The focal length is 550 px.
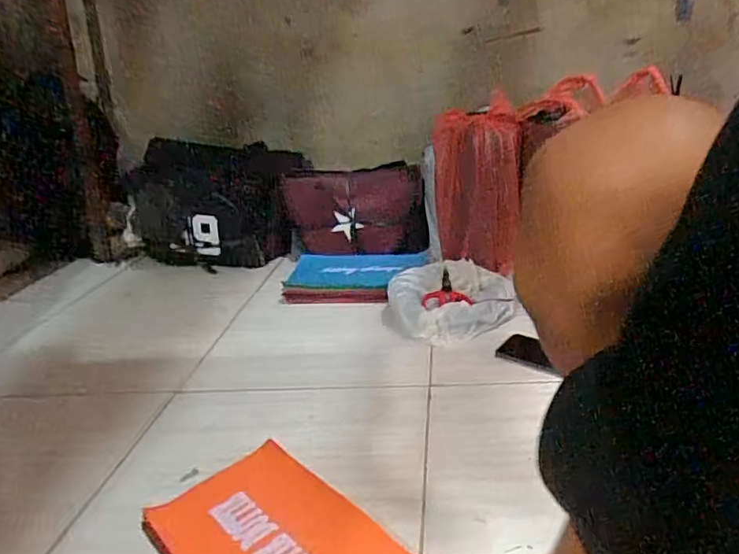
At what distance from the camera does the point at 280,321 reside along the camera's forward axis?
3.758 ft

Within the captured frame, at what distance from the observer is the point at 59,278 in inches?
57.01

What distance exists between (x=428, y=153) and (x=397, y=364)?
0.681 meters

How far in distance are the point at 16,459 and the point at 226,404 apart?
27.9 cm

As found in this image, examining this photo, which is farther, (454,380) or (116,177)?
(116,177)

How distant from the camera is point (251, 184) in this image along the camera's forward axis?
1.443 metres

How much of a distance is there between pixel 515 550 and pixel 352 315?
2.179 ft

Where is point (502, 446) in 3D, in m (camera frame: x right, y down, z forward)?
(0.179, 0.227, 0.707)

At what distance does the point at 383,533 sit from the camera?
0.579m

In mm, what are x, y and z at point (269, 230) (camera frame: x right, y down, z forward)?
(-255, -120, 1506)

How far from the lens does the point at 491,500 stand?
0.612m

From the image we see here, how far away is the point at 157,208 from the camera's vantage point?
1.498 metres

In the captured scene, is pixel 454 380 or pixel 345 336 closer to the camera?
pixel 454 380

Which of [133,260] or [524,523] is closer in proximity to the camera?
[524,523]

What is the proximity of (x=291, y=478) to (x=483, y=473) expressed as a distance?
0.234 metres

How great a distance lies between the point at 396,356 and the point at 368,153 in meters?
0.679

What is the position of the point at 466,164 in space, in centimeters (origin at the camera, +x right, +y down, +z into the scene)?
(19.8, -22.6, 108.6)

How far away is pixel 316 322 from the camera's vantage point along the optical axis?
1.132m

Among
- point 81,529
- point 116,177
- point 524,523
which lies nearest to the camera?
point 524,523

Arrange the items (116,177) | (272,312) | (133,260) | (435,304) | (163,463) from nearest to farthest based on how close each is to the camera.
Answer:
(163,463), (435,304), (272,312), (116,177), (133,260)

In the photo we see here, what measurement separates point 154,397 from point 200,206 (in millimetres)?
665

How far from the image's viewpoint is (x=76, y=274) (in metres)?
1.464

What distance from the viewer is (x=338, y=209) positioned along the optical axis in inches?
57.00
